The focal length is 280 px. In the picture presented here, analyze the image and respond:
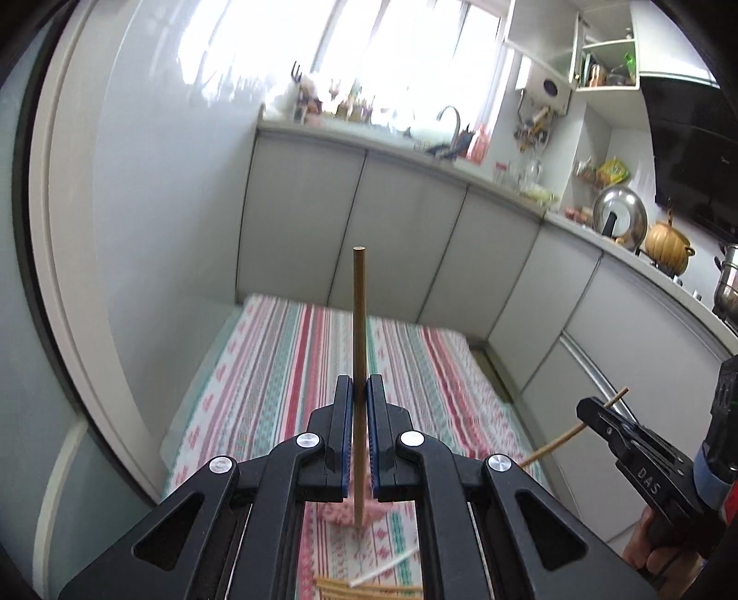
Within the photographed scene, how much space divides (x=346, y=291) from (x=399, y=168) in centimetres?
52.9

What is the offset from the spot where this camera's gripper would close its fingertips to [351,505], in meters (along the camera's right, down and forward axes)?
(-0.009, 0.167, 0.116)

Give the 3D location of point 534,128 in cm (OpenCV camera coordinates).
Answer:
(103.6, -109.0, 118.8)

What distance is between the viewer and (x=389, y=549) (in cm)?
26.8

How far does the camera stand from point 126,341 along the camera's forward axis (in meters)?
0.390

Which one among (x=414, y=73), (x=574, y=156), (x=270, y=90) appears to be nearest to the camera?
(x=270, y=90)

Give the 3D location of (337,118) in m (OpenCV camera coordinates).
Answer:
(-0.122, -1.035, 1.263)

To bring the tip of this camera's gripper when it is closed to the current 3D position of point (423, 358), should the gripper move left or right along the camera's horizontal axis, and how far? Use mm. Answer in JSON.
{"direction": "right", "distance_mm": 147}

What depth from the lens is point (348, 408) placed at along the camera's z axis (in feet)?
0.321

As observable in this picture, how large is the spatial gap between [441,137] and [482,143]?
42.6cm

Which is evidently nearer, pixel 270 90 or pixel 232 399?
pixel 232 399

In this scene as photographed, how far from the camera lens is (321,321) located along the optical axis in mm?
671

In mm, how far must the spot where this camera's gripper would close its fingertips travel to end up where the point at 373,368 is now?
459

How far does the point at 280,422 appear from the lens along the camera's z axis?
406 millimetres

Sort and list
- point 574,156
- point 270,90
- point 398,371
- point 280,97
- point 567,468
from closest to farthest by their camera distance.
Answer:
point 398,371 < point 567,468 < point 270,90 < point 280,97 < point 574,156

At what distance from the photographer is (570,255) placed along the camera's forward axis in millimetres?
849

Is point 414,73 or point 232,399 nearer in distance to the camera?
point 232,399

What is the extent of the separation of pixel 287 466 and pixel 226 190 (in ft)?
2.892

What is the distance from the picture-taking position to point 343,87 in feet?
3.952

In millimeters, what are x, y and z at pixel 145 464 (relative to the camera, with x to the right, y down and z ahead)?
(-317, 224, 281)

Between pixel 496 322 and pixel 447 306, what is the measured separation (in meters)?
0.304

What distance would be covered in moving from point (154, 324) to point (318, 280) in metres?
0.703

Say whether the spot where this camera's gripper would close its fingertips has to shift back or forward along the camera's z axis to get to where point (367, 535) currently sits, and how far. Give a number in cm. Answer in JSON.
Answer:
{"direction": "forward", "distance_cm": 15.0}

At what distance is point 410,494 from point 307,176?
1.018 metres

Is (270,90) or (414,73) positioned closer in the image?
(270,90)

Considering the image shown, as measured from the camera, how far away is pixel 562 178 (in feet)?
3.834

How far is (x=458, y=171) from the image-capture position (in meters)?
0.908
